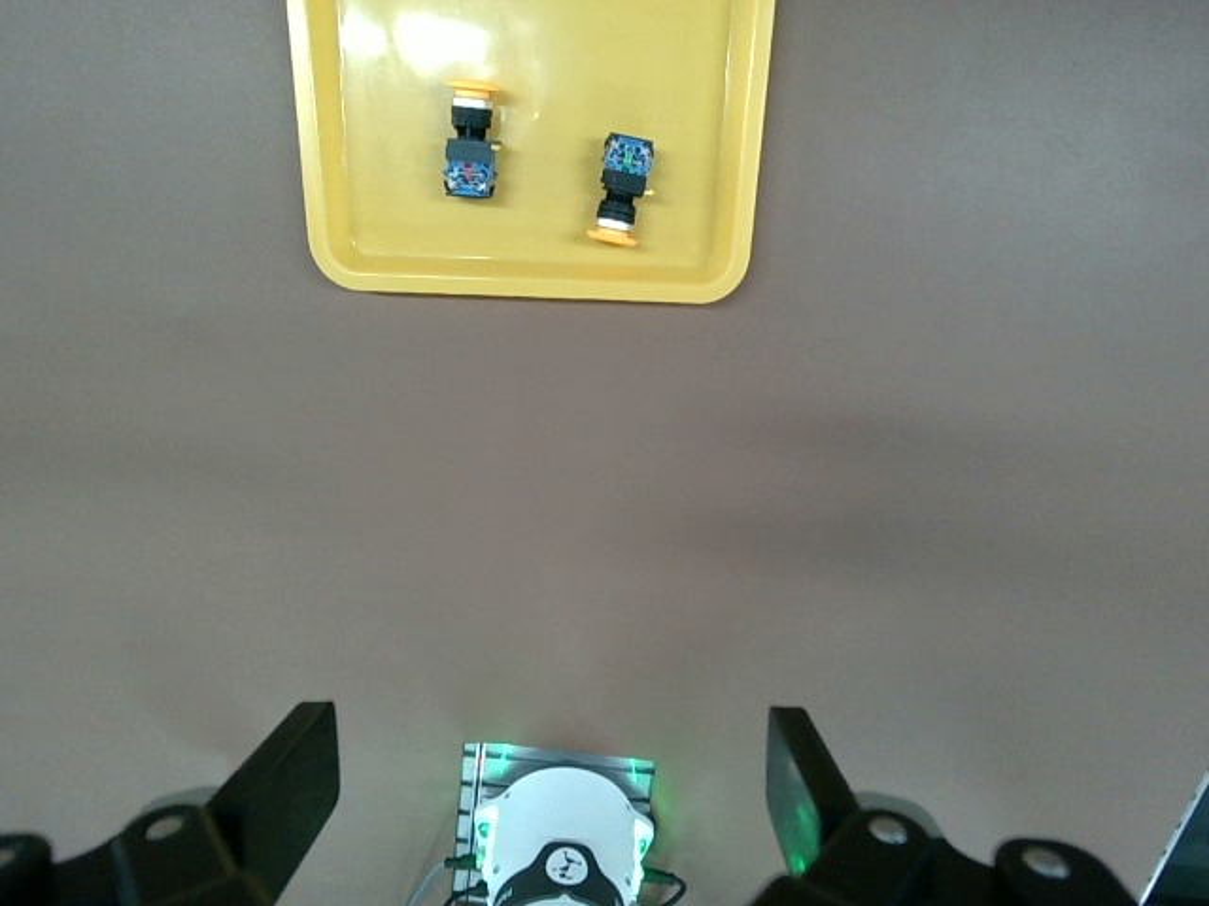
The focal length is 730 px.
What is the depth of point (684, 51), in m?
0.534
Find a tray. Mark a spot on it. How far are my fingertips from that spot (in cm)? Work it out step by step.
Where the fingertips would meet: at (561, 721), depth ≈ 16.4 cm
Tray: at (665, 70), depth ≈ 53.8 cm
Ahead = object depth - fingertip depth = 53.8 - 16.4 = 37.4 cm
Right of the fingertips ≈ 5.3 cm
Down from the fingertips ≈ -34.5 cm
Distance = √(ahead² + right² + down²) = √(37.4² + 5.3² + (-34.5)²) = 51.2 cm
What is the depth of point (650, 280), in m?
0.574
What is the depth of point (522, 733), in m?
0.724
